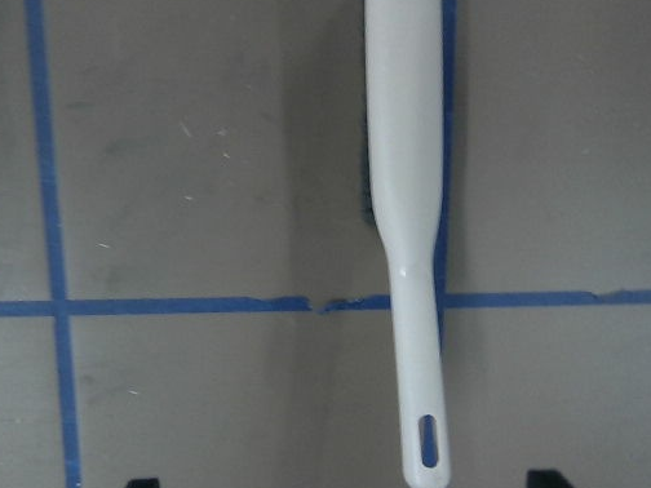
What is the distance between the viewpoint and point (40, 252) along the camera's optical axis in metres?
0.350

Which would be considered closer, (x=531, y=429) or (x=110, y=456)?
(x=110, y=456)

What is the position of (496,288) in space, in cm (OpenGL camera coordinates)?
(11.1, -2.9, -39.5)

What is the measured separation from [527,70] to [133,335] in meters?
0.290

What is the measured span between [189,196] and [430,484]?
0.211m

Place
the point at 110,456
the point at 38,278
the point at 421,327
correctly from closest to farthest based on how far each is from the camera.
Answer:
the point at 421,327
the point at 38,278
the point at 110,456

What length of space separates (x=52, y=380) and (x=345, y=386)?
0.611ft

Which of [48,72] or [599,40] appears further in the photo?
[599,40]

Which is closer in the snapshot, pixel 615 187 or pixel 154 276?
pixel 154 276

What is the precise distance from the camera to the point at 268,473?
0.393m

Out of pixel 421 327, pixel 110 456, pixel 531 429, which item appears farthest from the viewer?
pixel 531 429

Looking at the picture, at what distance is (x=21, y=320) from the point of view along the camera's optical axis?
35.4 centimetres

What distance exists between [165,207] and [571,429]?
31.3 cm

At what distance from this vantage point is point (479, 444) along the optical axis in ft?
1.352

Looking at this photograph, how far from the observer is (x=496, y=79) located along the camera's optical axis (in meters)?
0.373

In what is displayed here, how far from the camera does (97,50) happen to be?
0.337 metres

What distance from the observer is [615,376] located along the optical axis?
418mm

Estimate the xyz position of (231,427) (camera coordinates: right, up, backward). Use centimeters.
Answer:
(-6.1, -12.0, -38.4)

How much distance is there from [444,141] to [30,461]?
1.085 feet

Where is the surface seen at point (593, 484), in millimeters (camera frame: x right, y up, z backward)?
(191, -172, -430)

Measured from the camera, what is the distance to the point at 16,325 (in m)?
0.354

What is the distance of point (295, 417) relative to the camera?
1.279 ft

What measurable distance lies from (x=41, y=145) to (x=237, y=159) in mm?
112
